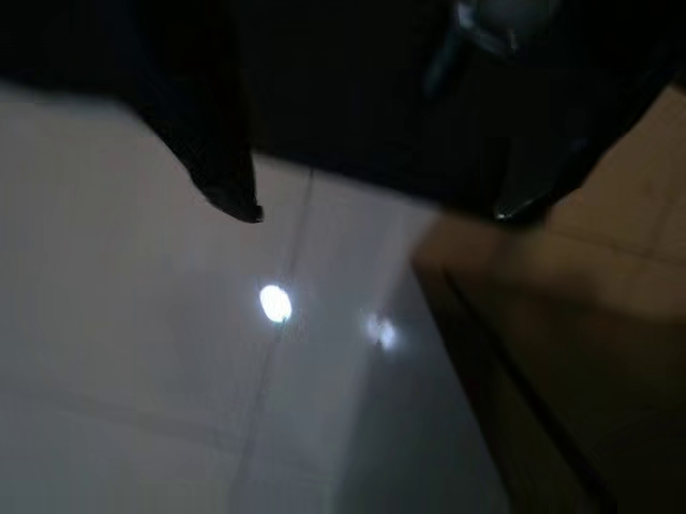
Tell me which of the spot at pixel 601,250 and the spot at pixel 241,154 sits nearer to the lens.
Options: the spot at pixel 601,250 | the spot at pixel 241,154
the spot at pixel 241,154
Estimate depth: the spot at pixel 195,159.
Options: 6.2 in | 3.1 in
3.1 in
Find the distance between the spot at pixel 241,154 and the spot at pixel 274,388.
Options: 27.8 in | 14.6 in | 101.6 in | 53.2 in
27.8 in
